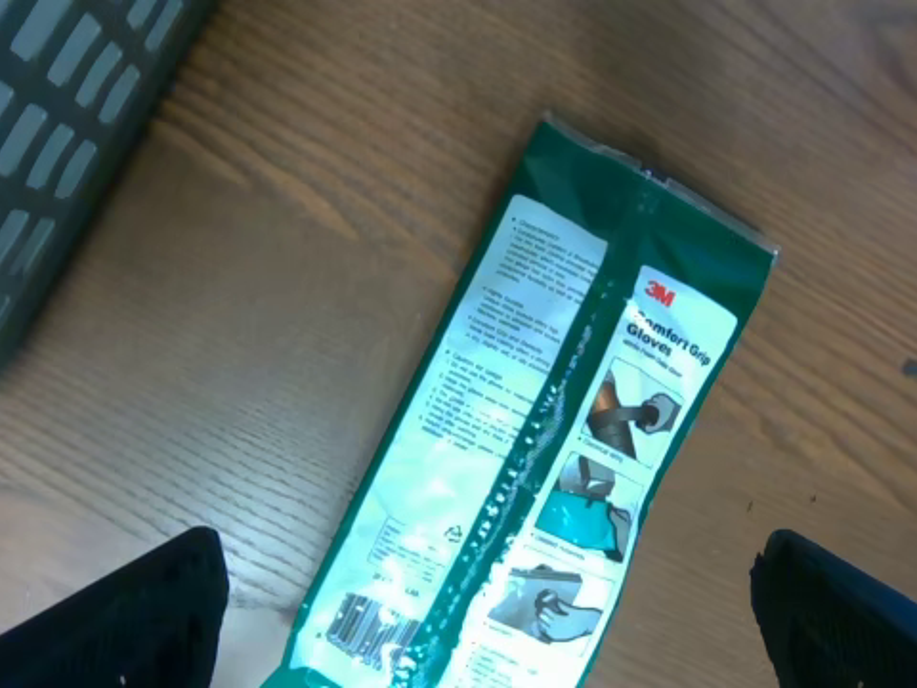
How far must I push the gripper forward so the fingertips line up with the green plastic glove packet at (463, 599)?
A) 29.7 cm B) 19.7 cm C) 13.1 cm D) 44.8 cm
C
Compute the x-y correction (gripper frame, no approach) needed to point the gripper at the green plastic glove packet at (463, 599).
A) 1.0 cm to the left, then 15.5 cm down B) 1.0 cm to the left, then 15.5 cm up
A
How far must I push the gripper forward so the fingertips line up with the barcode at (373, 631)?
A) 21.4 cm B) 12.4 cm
B
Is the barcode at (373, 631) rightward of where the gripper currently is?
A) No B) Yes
A
